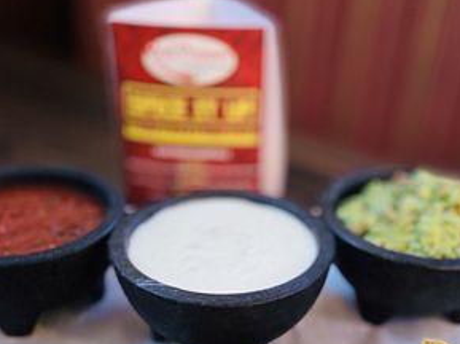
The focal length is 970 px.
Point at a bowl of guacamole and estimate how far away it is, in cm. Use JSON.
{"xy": [421, 241], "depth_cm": 50.4}
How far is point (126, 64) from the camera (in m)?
0.550
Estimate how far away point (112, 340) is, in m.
0.516
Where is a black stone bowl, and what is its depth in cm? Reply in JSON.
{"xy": [222, 312], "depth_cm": 45.1}
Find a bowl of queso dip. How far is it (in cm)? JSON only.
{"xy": [222, 269], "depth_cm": 47.6}
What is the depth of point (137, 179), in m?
0.591
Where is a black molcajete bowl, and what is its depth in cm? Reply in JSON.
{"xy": [16, 273], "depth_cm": 47.7}
